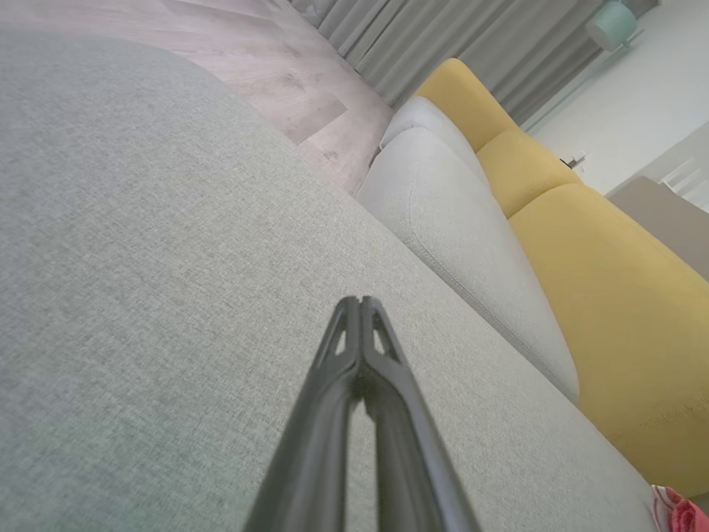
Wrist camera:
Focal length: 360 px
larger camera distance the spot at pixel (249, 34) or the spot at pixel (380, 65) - The spot at pixel (380, 65)
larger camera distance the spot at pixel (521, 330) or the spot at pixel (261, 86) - The spot at pixel (261, 86)
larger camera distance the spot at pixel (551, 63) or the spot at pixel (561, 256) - The spot at pixel (551, 63)
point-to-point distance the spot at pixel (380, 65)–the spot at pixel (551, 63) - 1.4 metres
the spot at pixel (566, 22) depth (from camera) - 2.9 metres
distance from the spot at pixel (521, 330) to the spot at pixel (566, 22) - 3.3 metres
